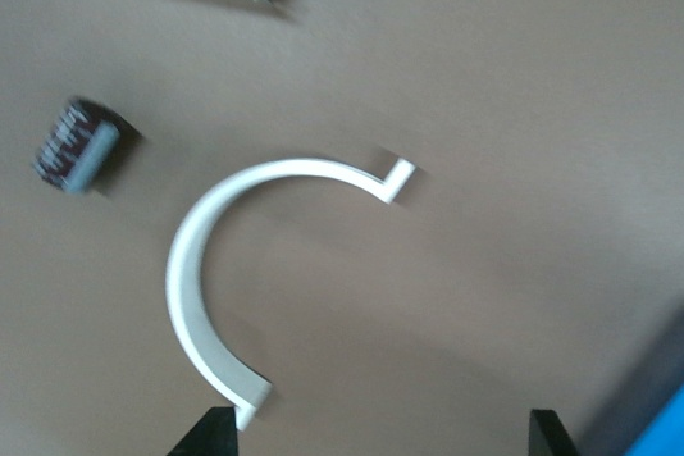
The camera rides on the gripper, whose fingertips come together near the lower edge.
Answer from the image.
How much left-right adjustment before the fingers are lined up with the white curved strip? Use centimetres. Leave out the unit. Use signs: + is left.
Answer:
10.9
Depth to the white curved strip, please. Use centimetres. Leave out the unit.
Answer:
30.9
